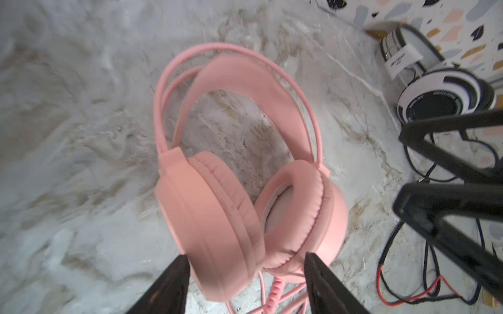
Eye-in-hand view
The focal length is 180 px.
Query: Which side of the white-and-black headphones at column 444, row 90, left or right in the camera view, faces away from the pink headset at column 234, row 238?
Result: Right
Query: A rope from the camera is just long enough to reach the white-and-black headphones at column 444, row 90. Would it reach the pink headset at column 234, row 238 too?
Result: Yes
Query: If a cloth is pulled across the picture starting from the left edge, which gets covered first: the white-and-black headphones at column 444, row 90 or the pink headset at column 234, row 238?
Result: The pink headset
Query: Once the picture is rotated 180 degrees, which would have the larger top-origin y pixel value, the pink headset at column 234, row 238 or the white-and-black headphones at column 444, row 90?
Result: The white-and-black headphones
Query: Would the lens need a shorter focus distance for the white-and-black headphones at column 444, row 90 than for the pink headset at column 234, row 238?
Result: No
